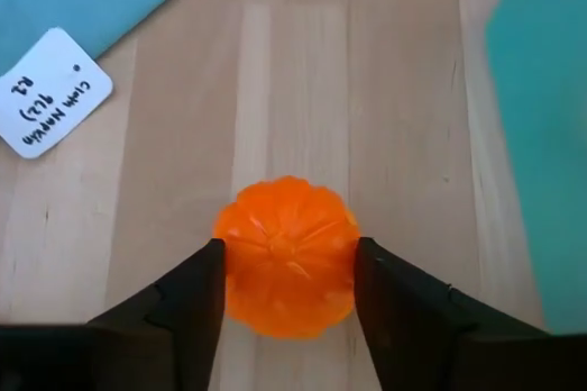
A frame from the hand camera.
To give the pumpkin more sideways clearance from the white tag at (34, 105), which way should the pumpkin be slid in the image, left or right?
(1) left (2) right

2

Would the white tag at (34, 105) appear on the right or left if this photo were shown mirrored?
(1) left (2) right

2

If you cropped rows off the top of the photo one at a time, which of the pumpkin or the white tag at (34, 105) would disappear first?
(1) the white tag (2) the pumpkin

1

